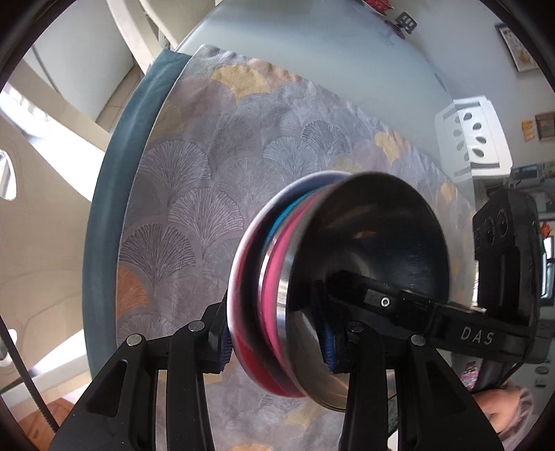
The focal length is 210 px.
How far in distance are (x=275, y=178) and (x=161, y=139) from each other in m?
0.090

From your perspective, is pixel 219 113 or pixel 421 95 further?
pixel 421 95

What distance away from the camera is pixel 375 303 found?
10.2 cm

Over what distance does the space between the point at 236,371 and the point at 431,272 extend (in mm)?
164

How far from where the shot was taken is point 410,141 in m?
0.239

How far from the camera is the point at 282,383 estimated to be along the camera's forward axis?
8.9 cm

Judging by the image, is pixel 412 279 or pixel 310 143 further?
pixel 310 143

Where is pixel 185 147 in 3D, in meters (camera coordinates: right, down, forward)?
(-0.063, -0.061, 0.132)

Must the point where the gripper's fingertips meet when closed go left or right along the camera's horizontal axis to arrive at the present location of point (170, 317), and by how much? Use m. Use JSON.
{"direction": "left", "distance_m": 0.070}

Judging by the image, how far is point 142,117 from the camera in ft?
0.394

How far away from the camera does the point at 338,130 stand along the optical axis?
18.8 centimetres

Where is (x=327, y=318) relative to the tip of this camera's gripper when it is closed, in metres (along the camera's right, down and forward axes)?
(0.022, 0.000, -0.050)

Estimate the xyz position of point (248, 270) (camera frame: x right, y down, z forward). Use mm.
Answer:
(-12, 17, 95)

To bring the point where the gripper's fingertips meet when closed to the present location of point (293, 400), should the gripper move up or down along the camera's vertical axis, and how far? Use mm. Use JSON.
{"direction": "down", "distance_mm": 123}

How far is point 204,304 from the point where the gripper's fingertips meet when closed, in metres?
0.049

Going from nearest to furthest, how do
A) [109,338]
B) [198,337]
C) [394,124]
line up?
1. [198,337]
2. [109,338]
3. [394,124]

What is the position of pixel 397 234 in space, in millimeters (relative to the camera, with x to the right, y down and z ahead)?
(80, 0, 124)

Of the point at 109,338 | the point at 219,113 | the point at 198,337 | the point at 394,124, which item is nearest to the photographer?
the point at 198,337

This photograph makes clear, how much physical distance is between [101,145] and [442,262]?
35.9 cm

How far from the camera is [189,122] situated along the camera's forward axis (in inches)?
5.24

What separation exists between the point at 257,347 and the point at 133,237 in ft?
0.330

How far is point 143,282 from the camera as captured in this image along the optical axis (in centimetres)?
11.7

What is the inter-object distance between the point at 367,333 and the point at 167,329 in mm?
123

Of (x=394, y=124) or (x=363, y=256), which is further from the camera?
(x=394, y=124)

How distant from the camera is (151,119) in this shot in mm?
121

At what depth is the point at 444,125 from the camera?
1.010ft

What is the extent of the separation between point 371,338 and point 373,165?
0.188 metres
